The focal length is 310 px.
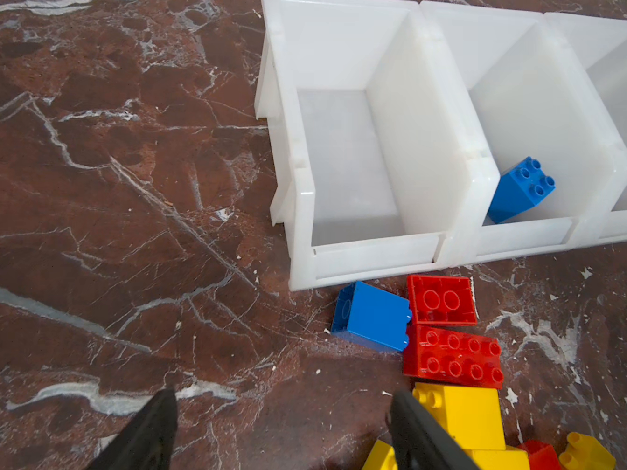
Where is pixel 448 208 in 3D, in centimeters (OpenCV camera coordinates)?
(8.9, -1.7, 22.2)

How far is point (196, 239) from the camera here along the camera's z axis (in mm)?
220

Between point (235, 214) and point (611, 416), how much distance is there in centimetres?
33.0

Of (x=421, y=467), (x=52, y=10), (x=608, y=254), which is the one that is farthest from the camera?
(x=608, y=254)

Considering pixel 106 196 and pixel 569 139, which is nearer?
pixel 106 196

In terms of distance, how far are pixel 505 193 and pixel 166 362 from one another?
28.5 centimetres

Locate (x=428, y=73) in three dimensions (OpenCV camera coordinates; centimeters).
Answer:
(7.9, -10.5, 22.7)

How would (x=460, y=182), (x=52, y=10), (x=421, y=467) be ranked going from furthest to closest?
(x=52, y=10)
(x=460, y=182)
(x=421, y=467)

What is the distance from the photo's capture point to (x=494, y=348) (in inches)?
9.37

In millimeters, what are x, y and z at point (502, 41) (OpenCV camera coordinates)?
(163, -158, 290)

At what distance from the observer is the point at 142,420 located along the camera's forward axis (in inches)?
2.99

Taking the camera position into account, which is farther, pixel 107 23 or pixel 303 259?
pixel 107 23

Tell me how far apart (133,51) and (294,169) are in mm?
200

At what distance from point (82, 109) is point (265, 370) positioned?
0.227 meters

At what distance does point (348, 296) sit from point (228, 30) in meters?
0.251

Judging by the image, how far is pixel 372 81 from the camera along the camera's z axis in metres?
0.291

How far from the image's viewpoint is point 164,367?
19.1cm

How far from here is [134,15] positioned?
26.2 cm

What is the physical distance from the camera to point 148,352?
190 mm

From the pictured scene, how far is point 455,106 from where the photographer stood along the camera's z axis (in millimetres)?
218

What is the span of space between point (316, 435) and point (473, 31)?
31.3 cm

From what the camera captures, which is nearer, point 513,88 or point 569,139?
point 569,139

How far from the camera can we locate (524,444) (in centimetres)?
24.4
